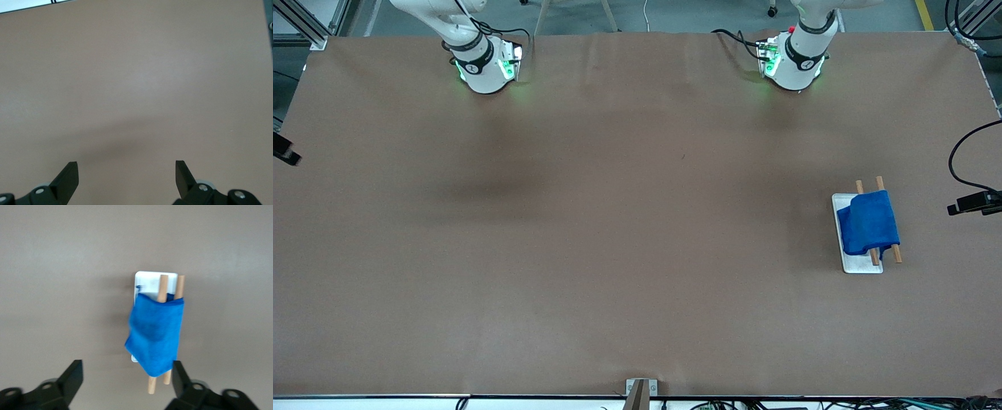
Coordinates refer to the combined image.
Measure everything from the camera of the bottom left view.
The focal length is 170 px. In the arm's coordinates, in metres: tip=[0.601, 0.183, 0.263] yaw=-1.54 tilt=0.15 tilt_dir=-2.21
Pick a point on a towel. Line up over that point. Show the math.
Towel: at (155, 335)
Where the gripper would land: (121, 315)
Gap right in the picture ≈ 0.059 m
Gap up in the picture ≈ -0.013 m
Picture right, in the arm's axes = (cos(yaw), sin(yaw)) = (cos(-1.54), sin(-1.54)) = (0.031, -1.000)
Picture up, in the arm's axes = (-sin(yaw), cos(yaw)) = (1.000, 0.031)
Move = gap right × picture right + gap up × picture up = 0.059 × (0.031, -1.000) + (-0.013) × (1.000, 0.031) = (-0.011, -0.059) m
New position = tip + move = (0.601, 0.183) + (-0.011, -0.059) = (0.590, 0.124) m
Distance to move = √((-0.011)² + (-0.059)²) = 0.060 m
Lined up already (within 0.02 m)? 0.060 ≥ 0.02, so no
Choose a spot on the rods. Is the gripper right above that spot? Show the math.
Rods: at (162, 288)
Where the gripper would land: (121, 315)
Gap right in the picture ≈ 0.073 m
Gap up in the picture ≈ 0.073 m
Picture right, in the arm's axes = (cos(yaw), sin(yaw)) = (cos(-1.54), sin(-1.54)) = (0.031, -1.000)
Picture up, in the arm's axes = (-sin(yaw), cos(yaw)) = (1.000, 0.031)
Move = gap right × picture right + gap up × picture up = 0.073 × (0.031, -1.000) + 0.073 × (1.000, 0.031) = (0.075, -0.071) m
New position = tip + move = (0.601, 0.183) + (0.075, -0.071) = (0.676, 0.112) m
Distance to move = √(0.075² + (-0.071)²) = 0.103 m
Lined up (within 0.02 m)? 0.103 ≥ 0.02, so no
